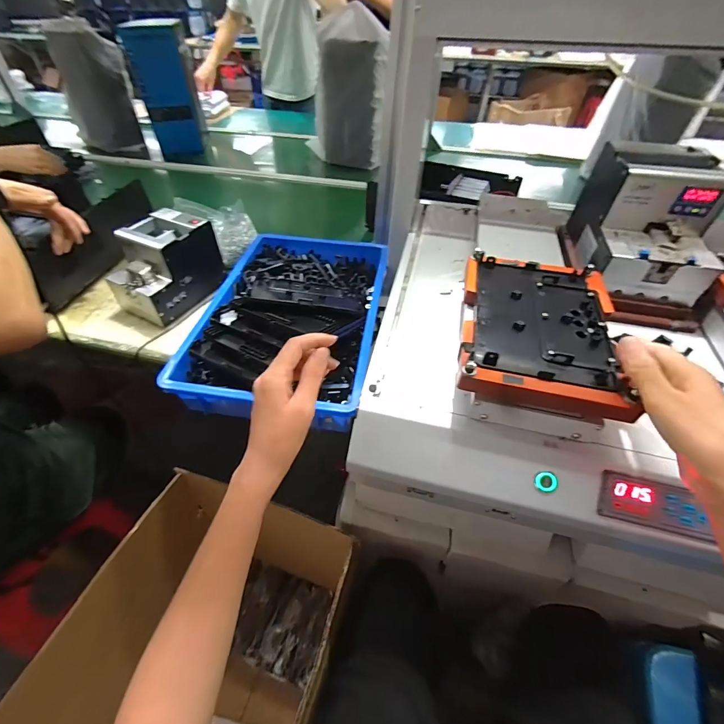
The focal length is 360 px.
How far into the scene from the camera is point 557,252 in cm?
54.5

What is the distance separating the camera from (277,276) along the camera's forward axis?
66.8cm

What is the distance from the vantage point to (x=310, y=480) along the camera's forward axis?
79.7cm

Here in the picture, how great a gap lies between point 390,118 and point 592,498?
63.2 centimetres

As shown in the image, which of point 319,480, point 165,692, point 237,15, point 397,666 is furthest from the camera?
point 237,15

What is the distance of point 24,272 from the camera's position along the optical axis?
19.15 inches

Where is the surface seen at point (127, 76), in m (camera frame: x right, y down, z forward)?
(-0.846, -1.025, 1.247)

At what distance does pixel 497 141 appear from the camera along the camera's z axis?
4.653 feet

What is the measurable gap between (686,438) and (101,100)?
1.814 meters

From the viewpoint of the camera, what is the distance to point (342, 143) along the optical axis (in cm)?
124.1

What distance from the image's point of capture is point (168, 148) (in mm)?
1340

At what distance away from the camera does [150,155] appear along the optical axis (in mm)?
1431

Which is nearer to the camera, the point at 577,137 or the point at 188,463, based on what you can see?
the point at 188,463

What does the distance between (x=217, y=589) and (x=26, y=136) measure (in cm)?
182.6

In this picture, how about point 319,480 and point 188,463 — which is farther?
point 188,463

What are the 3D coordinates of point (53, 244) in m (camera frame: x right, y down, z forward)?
(-0.578, -0.219, 0.644)

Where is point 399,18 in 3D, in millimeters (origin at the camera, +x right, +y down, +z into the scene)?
(53, -501, 526)

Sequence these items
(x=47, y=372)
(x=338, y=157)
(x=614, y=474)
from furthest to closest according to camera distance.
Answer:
(x=338, y=157), (x=47, y=372), (x=614, y=474)

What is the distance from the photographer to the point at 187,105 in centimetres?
122.6

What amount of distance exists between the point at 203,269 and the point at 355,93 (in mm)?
846

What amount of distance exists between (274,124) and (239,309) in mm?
1686

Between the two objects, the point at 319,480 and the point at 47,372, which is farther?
the point at 47,372

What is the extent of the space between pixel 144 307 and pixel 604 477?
735mm
